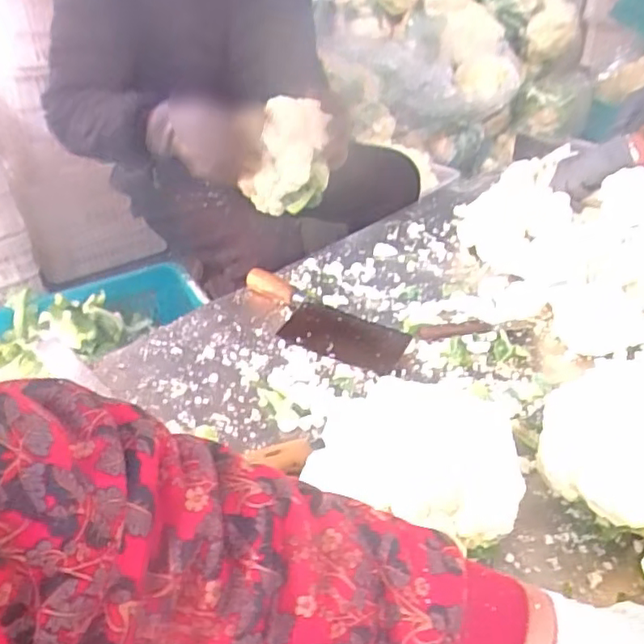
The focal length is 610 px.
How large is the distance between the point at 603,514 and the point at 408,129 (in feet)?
4.472

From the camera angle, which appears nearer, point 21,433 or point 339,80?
point 21,433

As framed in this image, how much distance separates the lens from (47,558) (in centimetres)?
22.0

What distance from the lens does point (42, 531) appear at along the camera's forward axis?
0.219 m

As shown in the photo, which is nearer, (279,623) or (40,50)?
(279,623)

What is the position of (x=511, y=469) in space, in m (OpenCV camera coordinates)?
(0.178, 0.139, 0.571)

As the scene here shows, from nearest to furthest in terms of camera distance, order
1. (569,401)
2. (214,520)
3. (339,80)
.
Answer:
(214,520) → (569,401) → (339,80)

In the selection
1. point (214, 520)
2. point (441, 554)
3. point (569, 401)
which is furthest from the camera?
point (569, 401)

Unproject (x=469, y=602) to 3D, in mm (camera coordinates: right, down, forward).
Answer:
(78, 149, 322)

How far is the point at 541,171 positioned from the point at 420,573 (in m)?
1.109

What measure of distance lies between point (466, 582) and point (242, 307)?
62.1cm

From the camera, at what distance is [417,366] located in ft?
2.641

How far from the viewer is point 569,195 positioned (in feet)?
3.404

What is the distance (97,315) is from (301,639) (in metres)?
0.812

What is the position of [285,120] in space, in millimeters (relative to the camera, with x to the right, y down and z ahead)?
(-52, -286, 863)

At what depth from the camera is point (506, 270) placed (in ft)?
3.234

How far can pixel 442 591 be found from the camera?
0.316 metres

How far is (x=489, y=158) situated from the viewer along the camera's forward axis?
192.0cm

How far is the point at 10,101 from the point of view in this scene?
55.00 inches

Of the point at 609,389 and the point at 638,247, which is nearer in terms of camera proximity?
the point at 609,389

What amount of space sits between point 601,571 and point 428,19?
6.653 feet

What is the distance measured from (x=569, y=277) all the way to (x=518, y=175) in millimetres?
371

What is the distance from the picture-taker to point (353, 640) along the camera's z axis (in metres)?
0.299
